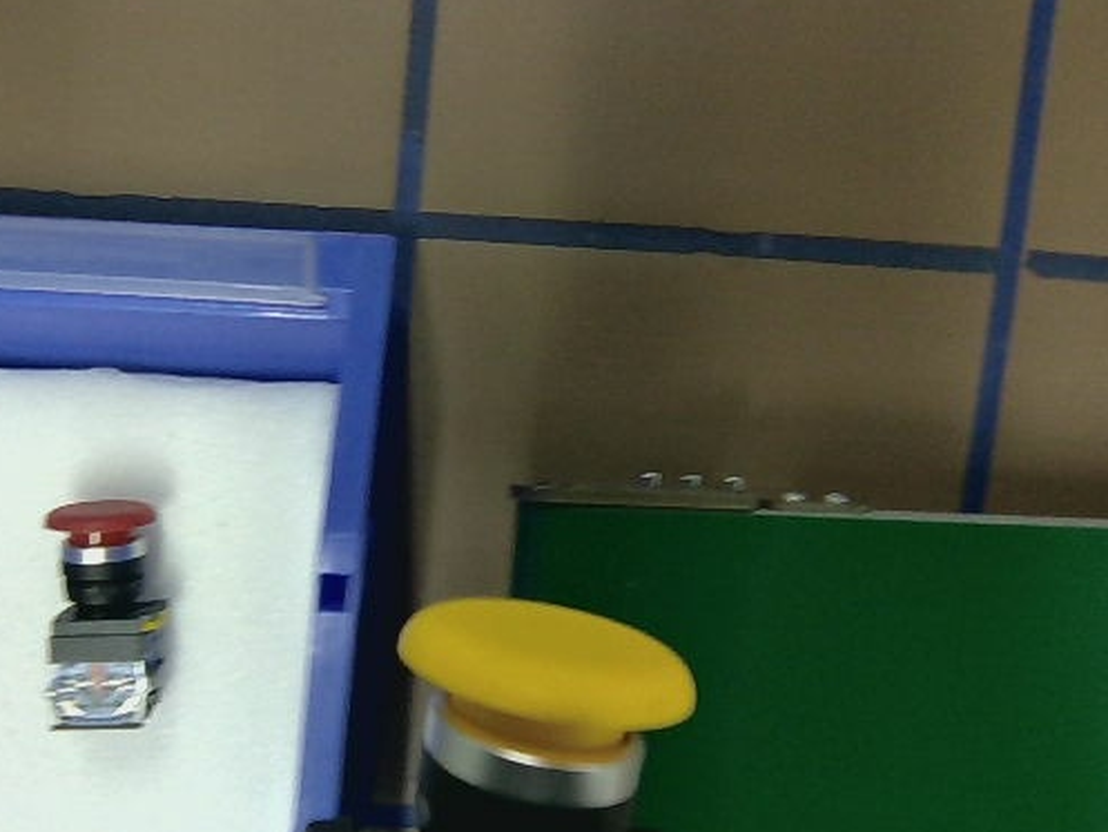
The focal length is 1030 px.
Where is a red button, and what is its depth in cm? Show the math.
Location: (92, 520)
Endpoints: (45, 523), (150, 523)
Apparent size = 150 − 45 = 105 px
True size ≈ 3.5 cm
Depth = focal length × true size ÷ apparent size = 1030 × 3.5 ÷ 105 = 34.3 cm
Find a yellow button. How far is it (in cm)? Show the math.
Location: (578, 674)
Endpoints: (400, 652), (693, 695)
Apparent size = √((693 − 400)² + (695 − 652)²) = 296 px
True size ≈ 4.2 cm
Depth = focal length × true size ÷ apparent size = 1030 × 4.2 ÷ 296 = 14.6 cm
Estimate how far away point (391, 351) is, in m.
0.41
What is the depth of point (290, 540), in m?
0.39
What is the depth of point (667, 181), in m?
0.40
